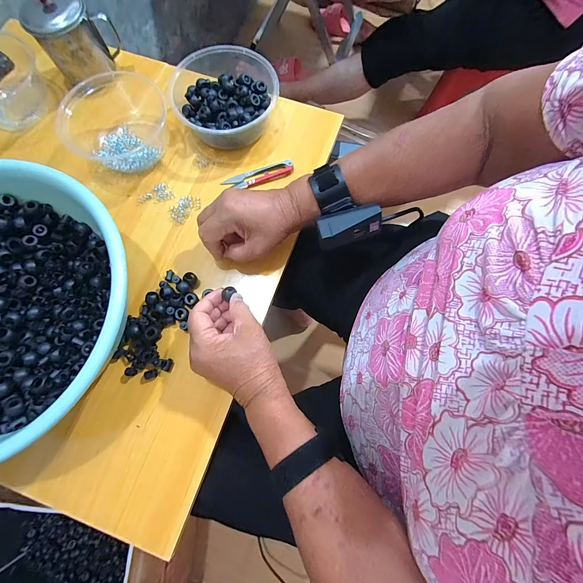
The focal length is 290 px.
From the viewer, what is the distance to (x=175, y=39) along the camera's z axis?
808 mm

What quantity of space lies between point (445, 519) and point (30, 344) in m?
0.406

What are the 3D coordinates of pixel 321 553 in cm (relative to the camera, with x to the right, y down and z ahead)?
(2.1, 18.4, 20.6)

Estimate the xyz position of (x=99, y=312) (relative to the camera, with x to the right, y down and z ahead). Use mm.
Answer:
(-222, 25, 340)

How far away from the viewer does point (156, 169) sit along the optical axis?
41.9 centimetres

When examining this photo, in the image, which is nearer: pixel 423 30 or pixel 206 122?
pixel 206 122

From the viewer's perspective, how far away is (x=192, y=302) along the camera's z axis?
36.3 cm

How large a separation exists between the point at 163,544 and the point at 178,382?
0.158 meters

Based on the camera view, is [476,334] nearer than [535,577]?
No

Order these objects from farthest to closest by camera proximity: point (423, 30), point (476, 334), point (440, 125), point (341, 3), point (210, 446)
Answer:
point (341, 3) > point (423, 30) > point (210, 446) > point (440, 125) > point (476, 334)

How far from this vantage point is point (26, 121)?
0.436m

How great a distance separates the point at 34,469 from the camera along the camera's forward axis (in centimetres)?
32.2

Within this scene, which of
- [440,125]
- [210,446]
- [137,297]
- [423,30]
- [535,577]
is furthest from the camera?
[423,30]

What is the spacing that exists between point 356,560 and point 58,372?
322 millimetres

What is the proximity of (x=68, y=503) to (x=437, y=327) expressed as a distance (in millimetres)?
406

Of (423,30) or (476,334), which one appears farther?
(423,30)

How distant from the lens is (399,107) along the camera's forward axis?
3.580 ft

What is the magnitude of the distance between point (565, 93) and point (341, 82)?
850 millimetres

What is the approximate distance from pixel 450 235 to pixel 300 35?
4.160 ft

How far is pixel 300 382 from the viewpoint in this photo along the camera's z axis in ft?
2.649

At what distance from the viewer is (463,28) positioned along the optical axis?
2.301 feet

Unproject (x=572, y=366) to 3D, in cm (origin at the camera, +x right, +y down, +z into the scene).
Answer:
(13.0, 3.5, 13.6)

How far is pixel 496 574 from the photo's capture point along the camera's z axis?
0.135 metres
